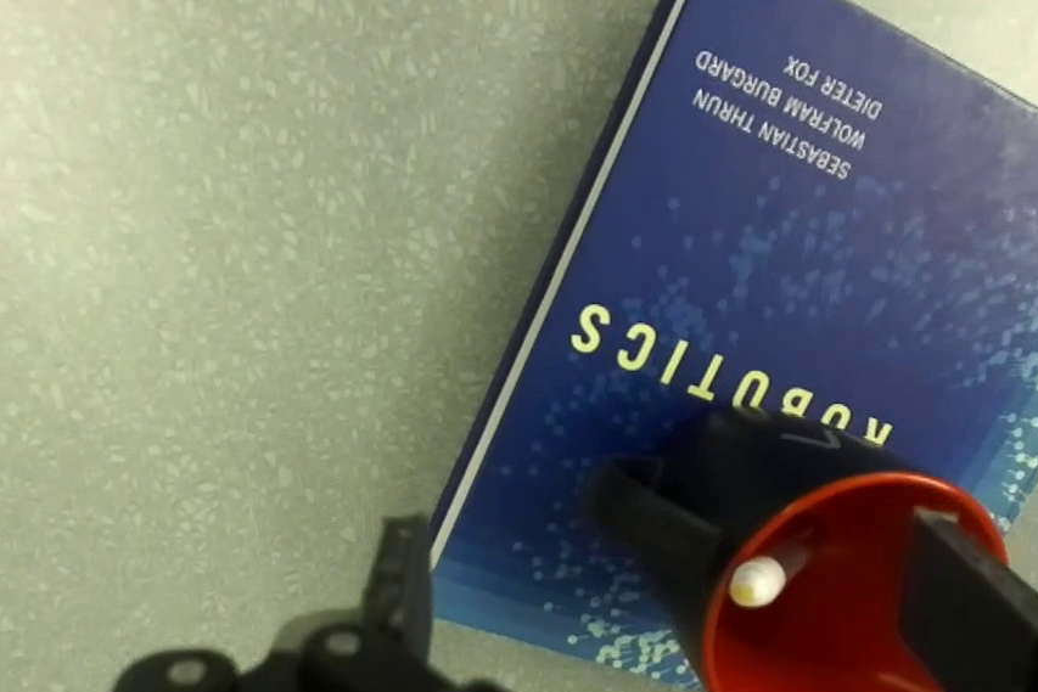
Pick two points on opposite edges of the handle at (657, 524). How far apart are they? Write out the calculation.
True span ≈ 4.2 cm
Edges: (603, 463), (703, 577)
Span in pixels = √((703 - 603)² + (577 - 463)²) = 152 px
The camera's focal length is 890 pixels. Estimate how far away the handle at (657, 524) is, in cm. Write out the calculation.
Distance = focal length · true span / span in pixels = 890 · 4.2 / 152 = 24.6 cm
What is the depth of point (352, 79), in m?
0.28
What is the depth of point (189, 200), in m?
0.29
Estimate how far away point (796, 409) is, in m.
0.31
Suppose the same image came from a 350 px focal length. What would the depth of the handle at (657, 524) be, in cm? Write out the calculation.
Distance = focal length · true span / span in pixels = 350 · 4.2 / 152 = 9.7 cm
